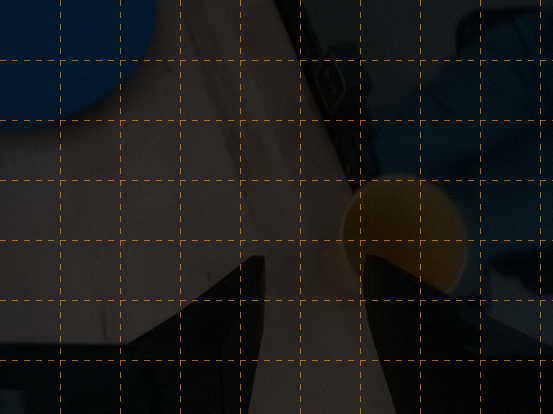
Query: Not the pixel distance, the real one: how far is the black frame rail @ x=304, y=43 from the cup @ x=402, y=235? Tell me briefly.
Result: approx 224 mm
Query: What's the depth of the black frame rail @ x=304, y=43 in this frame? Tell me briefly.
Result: Roughly 388 mm.
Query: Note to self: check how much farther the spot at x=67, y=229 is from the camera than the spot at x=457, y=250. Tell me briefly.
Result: Approximately 75 mm.
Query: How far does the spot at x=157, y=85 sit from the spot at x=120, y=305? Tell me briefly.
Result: I'd say 205 mm.
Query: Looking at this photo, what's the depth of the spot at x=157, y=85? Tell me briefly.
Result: It's about 358 mm away.
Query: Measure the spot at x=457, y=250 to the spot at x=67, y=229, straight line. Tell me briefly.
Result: Somewhere around 301 mm.
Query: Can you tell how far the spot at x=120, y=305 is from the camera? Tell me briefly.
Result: Depth: 301 mm.
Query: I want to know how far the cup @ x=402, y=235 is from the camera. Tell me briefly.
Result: 300 mm.
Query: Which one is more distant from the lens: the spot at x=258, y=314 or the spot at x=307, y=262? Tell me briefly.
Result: The spot at x=307, y=262 is further away.
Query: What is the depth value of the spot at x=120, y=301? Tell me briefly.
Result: It's about 302 mm away.
